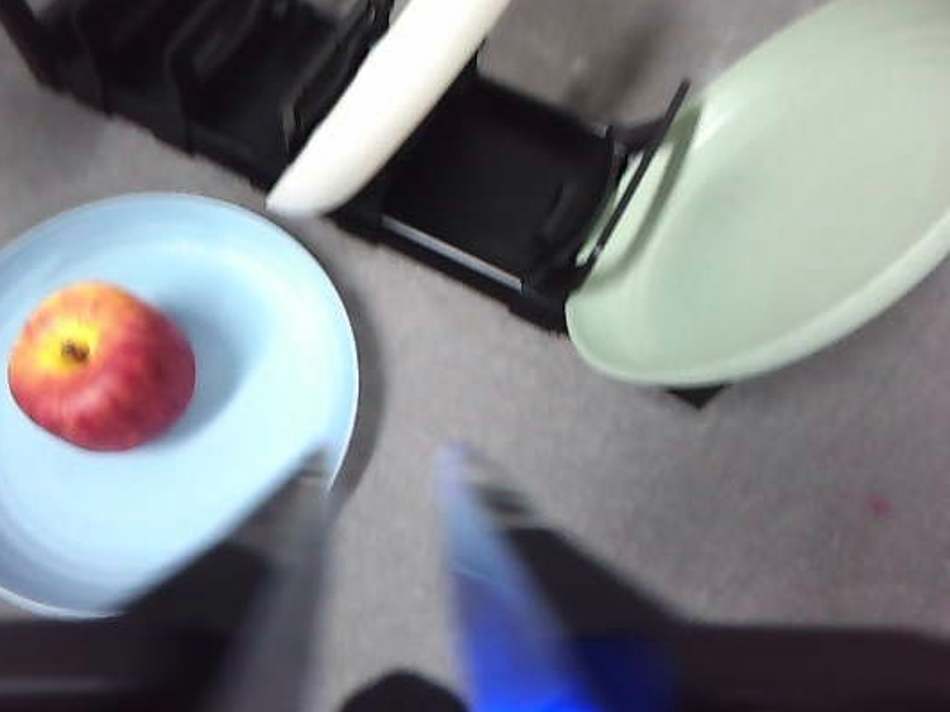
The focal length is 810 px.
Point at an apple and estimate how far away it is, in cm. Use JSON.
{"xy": [101, 366], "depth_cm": 32.2}
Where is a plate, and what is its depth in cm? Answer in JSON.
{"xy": [251, 347], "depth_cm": 39.3}
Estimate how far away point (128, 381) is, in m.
0.323
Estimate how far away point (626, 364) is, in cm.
31.3
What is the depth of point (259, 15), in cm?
46.0
